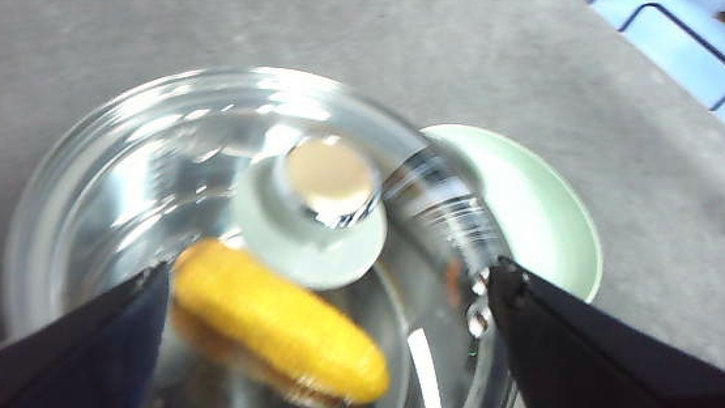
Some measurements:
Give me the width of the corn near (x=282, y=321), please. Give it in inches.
approx. 1.4 inches
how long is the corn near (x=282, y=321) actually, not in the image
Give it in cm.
approx. 10.4 centimetres
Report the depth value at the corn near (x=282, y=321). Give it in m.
approx. 0.237 metres
